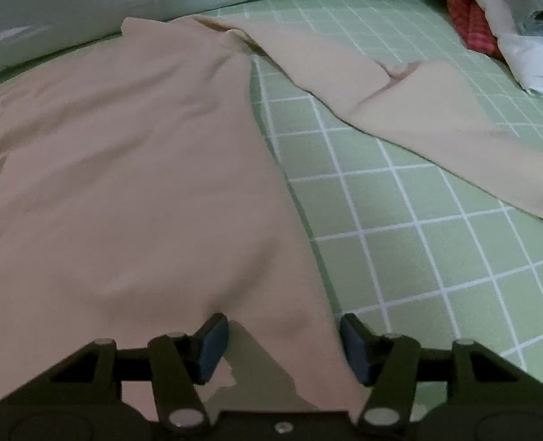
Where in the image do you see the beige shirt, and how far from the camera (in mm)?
(114, 197), 207 mm

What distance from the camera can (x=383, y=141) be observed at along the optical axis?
22.8 cm

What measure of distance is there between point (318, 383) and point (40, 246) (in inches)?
7.73

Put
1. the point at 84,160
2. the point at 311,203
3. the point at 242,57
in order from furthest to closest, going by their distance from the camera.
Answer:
the point at 242,57 → the point at 84,160 → the point at 311,203

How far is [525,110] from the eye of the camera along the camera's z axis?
0.256 metres

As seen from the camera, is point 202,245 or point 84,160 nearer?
point 202,245

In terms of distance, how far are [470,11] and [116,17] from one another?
517mm

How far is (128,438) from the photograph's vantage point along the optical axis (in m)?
0.045

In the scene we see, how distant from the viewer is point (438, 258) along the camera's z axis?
171 millimetres

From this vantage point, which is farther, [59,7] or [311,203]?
[59,7]

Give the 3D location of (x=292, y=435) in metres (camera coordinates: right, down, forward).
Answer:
(0.003, 0.038, 0.049)

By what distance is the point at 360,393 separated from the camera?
5.12 inches

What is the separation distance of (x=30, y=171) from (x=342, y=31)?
366 mm

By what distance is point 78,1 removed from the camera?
34.1cm

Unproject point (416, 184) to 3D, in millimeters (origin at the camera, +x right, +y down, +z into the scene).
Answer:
(95, -25, 203)

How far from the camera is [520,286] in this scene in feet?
0.508

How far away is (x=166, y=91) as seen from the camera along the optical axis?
11.02 inches
